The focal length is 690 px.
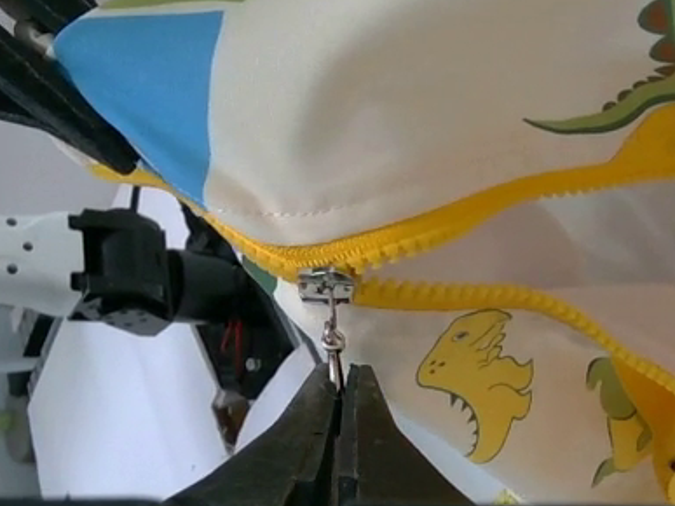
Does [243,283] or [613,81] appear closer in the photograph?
[613,81]

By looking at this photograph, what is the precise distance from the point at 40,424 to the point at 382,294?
100.1 cm

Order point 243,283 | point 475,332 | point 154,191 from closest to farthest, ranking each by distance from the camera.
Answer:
1. point 475,332
2. point 243,283
3. point 154,191

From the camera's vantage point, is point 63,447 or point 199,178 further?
point 63,447

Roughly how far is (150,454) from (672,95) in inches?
26.98

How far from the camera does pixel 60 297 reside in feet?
1.60

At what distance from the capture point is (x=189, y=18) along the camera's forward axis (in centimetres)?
13.1

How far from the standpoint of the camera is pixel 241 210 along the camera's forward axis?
134mm

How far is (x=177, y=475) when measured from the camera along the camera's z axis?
665mm

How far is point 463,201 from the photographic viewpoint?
13.3 centimetres

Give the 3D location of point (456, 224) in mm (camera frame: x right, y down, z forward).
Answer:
(23, -6, 134)

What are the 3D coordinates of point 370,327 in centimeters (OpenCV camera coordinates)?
(0.8, 1.7, 15.5)

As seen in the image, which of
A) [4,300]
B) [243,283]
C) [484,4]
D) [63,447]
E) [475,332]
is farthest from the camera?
[63,447]

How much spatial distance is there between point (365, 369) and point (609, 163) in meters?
0.06

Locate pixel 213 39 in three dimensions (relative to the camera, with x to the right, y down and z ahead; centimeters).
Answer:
(-2.3, -3.9, 12.9)

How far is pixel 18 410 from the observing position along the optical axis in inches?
107.99

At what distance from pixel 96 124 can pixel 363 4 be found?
58 mm

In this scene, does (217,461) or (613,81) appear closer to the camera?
(613,81)

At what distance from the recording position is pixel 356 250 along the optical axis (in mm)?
130

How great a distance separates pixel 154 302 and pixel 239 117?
424mm

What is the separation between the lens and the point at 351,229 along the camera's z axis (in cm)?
13.0

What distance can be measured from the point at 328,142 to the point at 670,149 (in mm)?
70

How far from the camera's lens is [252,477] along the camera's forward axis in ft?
0.28
